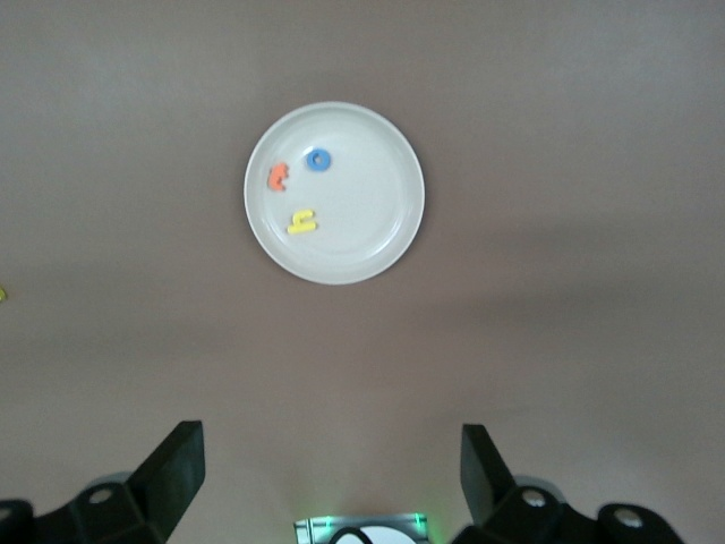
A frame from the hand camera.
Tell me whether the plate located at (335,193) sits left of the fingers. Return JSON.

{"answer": true}

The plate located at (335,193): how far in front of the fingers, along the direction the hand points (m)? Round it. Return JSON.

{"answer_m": 0.35}

